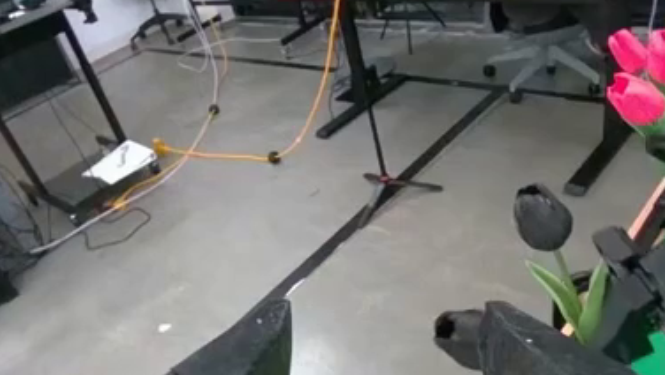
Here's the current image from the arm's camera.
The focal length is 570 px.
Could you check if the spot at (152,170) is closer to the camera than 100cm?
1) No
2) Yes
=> 1) No
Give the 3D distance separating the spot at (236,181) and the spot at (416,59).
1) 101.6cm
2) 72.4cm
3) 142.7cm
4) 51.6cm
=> 3) 142.7cm
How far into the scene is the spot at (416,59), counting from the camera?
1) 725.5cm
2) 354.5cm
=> 2) 354.5cm
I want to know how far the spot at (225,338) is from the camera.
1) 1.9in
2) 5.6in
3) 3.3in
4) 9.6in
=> 3) 3.3in
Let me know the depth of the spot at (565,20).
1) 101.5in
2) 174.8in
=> 1) 101.5in
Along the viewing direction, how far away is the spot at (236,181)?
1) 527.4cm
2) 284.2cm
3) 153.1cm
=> 2) 284.2cm
